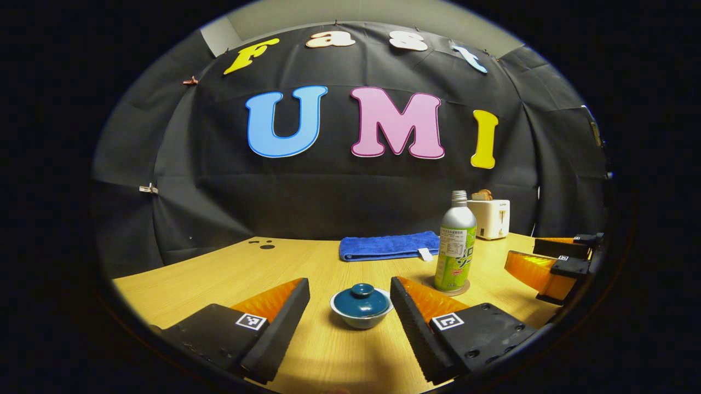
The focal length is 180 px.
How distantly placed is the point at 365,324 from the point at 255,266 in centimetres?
34.1

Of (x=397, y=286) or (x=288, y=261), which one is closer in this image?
(x=397, y=286)

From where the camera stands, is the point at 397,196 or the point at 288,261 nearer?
the point at 288,261

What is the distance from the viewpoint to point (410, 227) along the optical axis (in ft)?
2.127

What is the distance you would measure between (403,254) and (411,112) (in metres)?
0.558

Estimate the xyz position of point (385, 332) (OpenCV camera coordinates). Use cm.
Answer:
(4.4, 18.6, 15.6)

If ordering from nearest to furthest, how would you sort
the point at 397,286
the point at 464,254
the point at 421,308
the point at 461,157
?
1. the point at 421,308
2. the point at 397,286
3. the point at 464,254
4. the point at 461,157

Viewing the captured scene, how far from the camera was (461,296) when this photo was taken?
20.3 cm

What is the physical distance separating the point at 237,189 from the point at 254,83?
1.730 feet

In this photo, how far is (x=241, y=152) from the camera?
1.848 ft

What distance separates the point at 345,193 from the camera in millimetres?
618

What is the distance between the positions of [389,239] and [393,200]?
0.163 metres

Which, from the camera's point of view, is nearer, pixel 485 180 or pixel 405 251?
pixel 405 251

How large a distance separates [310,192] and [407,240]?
38.5 cm

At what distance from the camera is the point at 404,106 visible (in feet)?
1.774

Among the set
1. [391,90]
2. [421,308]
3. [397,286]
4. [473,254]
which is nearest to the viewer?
[421,308]

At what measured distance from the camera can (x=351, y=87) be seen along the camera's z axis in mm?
527

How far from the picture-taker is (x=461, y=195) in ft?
0.798

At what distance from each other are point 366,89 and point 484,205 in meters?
0.650

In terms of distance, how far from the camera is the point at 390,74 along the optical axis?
20.23 inches

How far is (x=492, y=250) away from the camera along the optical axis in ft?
1.244

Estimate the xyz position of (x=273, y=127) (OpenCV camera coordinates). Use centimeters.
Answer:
(-28.0, -31.1, 54.8)

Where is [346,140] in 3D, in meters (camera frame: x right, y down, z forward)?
(-0.011, -0.239, 0.574)
